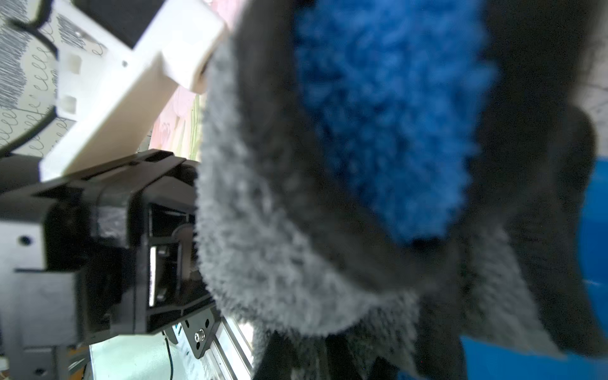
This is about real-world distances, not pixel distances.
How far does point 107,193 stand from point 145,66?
0.148 ft

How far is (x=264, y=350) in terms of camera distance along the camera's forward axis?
2.71 inches

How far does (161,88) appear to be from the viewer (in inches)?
3.45

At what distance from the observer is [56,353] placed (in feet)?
0.238

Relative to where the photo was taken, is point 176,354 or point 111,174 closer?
point 111,174

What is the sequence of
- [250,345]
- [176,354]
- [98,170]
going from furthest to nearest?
[176,354] > [250,345] > [98,170]

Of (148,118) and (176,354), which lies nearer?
(148,118)

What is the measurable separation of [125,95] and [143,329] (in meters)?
0.087

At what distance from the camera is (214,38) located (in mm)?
82

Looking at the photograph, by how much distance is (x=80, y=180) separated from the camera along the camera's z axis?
0.080m

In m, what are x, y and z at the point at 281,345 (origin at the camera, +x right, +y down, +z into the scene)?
(-0.006, 0.047, 0.068)

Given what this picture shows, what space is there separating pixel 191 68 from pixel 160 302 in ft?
0.299

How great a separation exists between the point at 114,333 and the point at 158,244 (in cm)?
4.1

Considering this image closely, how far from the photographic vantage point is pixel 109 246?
0.079m

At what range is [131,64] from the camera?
76mm

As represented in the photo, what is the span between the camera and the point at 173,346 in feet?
1.014

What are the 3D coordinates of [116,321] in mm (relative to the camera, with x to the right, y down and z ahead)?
(-75, 51, 87)

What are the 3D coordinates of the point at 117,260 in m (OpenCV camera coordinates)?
(-0.071, 0.027, 0.083)

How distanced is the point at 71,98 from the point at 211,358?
0.956 feet

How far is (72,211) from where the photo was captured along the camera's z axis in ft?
0.233

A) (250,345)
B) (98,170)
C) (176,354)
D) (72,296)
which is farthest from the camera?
(176,354)
